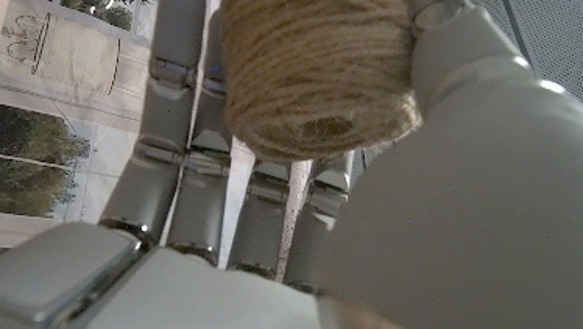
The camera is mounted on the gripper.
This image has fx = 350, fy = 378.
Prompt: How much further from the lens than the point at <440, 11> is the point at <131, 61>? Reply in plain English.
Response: The point at <131, 61> sits 533 mm further back.

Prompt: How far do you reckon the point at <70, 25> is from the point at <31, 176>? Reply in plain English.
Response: Close to 255 mm.

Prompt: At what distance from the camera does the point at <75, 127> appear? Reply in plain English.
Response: It's about 535 mm away.

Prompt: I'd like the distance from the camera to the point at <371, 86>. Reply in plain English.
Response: About 93 mm.

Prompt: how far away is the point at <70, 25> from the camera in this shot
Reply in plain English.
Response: I'd estimate 588 mm.

